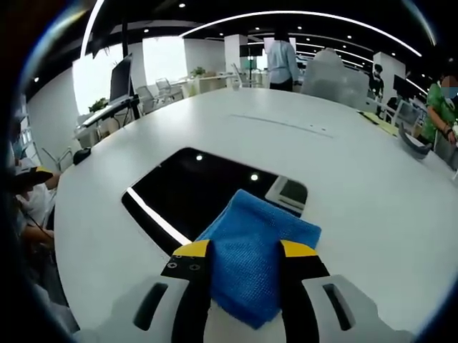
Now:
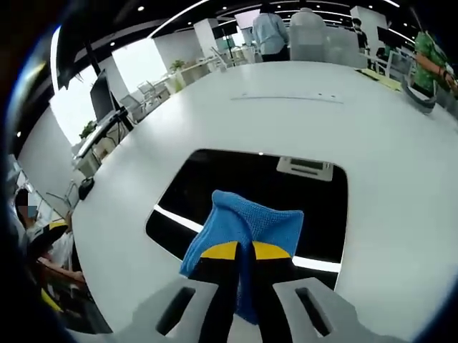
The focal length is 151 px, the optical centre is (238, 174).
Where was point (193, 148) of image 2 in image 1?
[183, 146]
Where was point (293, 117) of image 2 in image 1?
[278, 140]
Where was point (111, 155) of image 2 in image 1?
[113, 135]
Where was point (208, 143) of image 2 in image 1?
[197, 145]
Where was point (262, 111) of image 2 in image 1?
[254, 130]
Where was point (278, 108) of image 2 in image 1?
[268, 131]
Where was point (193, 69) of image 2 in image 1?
[211, 80]
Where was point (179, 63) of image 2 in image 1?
[200, 70]
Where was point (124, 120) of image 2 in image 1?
[134, 107]
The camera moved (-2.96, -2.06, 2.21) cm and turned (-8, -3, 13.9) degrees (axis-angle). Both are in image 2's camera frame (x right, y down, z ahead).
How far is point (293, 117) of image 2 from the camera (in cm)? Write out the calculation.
Match in image 1: (278, 140)
Lens distortion: too large to triangulate
Depth by eye: about 25.2 cm
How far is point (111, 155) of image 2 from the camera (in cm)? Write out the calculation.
Match in image 1: (113, 135)
Lens distortion: too large to triangulate
Depth by eye: about 43.2 cm
